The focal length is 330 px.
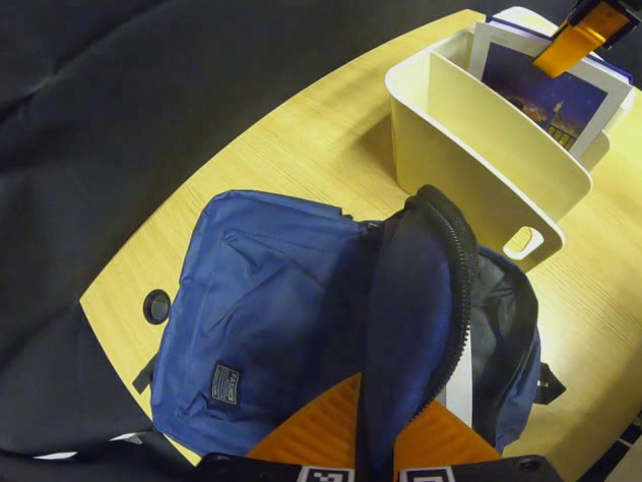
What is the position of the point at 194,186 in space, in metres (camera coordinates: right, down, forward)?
(-0.206, -0.099, 0.492)

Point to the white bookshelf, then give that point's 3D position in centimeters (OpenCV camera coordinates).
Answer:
(476, 161), at (12.9, -7.8, 24.4)

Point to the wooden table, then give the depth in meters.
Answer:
(630, 283), 0.292 meters

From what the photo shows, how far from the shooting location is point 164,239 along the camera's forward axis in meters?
0.471

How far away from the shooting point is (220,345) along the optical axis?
28.9cm

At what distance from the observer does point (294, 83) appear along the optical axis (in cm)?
48.6

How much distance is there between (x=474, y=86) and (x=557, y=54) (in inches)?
4.28

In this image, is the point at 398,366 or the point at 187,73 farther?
the point at 187,73

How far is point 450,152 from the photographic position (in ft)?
0.875

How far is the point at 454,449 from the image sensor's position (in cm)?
7.3

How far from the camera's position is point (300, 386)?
0.268 m

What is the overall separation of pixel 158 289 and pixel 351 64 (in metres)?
0.551

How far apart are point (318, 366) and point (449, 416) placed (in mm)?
195

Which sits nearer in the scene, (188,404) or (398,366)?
(398,366)

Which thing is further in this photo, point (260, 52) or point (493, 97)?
point (260, 52)

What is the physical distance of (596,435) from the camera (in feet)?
0.751

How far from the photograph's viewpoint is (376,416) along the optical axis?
0.094m

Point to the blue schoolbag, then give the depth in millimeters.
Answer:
(254,313), 294 millimeters

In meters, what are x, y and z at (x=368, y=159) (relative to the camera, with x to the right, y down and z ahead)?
(0.066, -0.134, 0.451)

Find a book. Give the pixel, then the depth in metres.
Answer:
[549,95], 0.226 metres

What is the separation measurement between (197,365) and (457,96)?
0.420 meters
